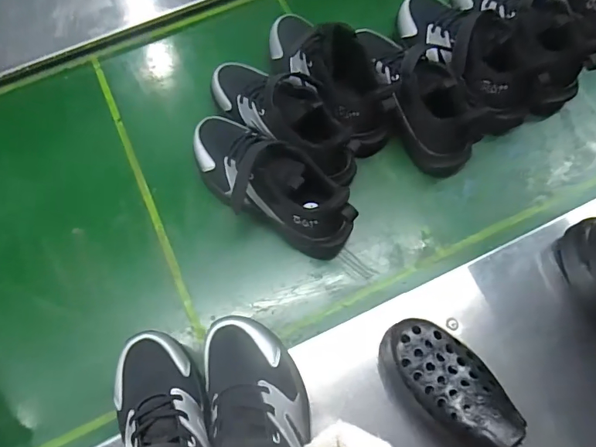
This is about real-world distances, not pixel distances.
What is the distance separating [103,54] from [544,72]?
0.645 m

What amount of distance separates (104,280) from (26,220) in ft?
0.491

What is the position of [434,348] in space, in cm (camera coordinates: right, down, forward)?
(13.7, 12.7, 45.7)

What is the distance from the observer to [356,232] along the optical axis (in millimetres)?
607

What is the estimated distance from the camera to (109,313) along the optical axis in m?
0.556

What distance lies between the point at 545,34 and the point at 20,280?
76.8cm

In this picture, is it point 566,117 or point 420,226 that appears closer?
point 420,226

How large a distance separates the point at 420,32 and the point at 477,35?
0.320 ft

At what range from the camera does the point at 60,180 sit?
2.025 feet

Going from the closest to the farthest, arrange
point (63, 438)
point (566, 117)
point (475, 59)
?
point (63, 438) → point (475, 59) → point (566, 117)

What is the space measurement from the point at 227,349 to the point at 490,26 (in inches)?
20.72

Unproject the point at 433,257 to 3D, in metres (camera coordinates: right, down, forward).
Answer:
(0.176, 0.045, 0.590)

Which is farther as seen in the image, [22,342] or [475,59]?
[475,59]

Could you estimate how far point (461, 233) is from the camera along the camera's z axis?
60.1cm

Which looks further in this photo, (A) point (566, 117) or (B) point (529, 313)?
(A) point (566, 117)

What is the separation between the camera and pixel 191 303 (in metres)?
0.558

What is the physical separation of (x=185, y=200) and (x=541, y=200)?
0.490 m

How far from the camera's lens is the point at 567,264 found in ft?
1.780

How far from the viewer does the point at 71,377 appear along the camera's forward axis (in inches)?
21.20

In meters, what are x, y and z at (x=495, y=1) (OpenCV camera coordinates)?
(0.289, -0.327, 0.669)

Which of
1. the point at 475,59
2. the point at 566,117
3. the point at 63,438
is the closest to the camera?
the point at 63,438

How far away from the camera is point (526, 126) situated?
670 millimetres

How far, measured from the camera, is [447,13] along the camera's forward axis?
2.169ft
